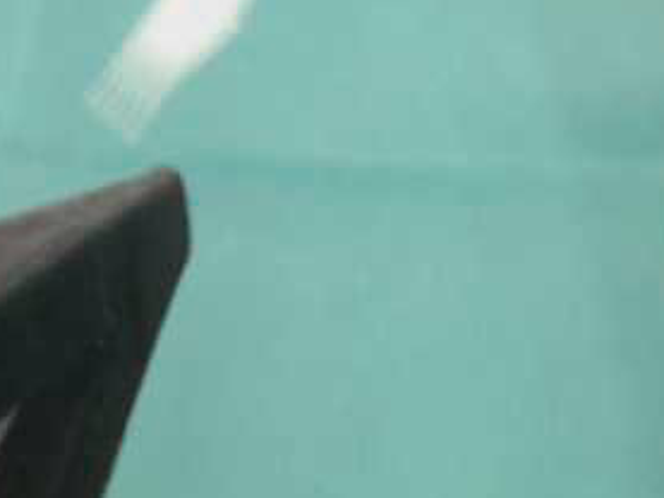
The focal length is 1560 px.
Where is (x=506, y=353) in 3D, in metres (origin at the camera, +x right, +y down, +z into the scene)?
(0.044, 0.026, 0.391)

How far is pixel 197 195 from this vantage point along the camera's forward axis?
42.9 cm

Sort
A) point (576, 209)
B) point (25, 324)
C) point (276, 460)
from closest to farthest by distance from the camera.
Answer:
point (25, 324)
point (276, 460)
point (576, 209)

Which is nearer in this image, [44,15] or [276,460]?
[276,460]

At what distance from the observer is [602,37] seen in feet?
1.56

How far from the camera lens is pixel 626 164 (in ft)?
1.44

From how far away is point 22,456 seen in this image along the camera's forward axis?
13.1 centimetres

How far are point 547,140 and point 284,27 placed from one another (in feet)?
0.30

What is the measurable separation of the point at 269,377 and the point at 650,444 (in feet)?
0.31

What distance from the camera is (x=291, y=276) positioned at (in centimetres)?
40.9

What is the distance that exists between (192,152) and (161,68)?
1.48 inches

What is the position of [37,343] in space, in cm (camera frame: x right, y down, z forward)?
(-2.2, 0.7, 11.8)

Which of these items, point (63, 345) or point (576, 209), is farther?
point (576, 209)

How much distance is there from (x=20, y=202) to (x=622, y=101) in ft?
0.57

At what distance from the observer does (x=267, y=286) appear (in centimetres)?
40.6

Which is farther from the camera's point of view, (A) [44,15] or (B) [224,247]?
(A) [44,15]

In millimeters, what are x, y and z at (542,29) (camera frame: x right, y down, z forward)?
(65, -68, 479)

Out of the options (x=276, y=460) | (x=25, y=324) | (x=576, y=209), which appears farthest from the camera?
(x=576, y=209)

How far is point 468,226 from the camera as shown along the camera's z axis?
421 millimetres

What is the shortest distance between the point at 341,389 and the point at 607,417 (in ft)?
0.21

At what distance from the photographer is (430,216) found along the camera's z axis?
423 millimetres

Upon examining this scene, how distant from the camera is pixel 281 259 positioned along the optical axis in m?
0.41

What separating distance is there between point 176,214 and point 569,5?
1.150 feet
